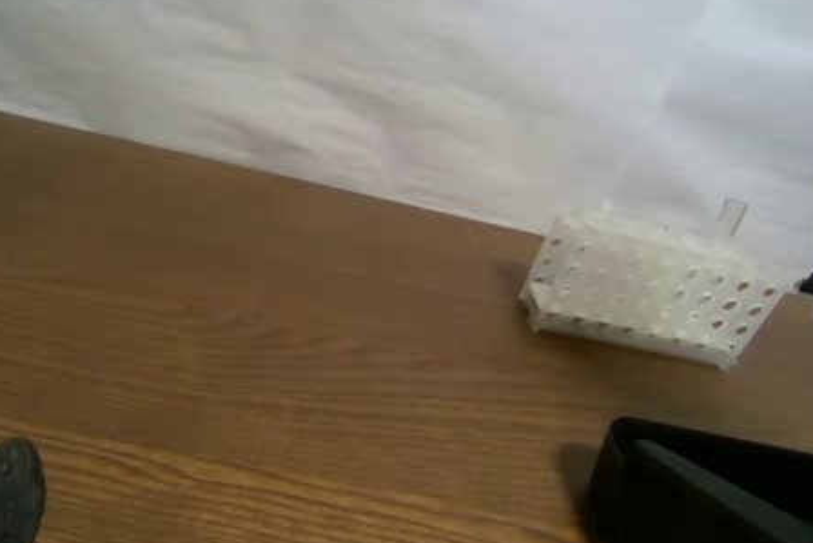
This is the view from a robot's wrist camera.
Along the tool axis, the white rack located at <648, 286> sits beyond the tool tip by 35.2 cm.
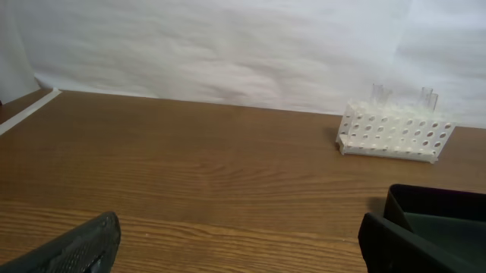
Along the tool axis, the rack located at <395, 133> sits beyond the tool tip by 34.5 cm.
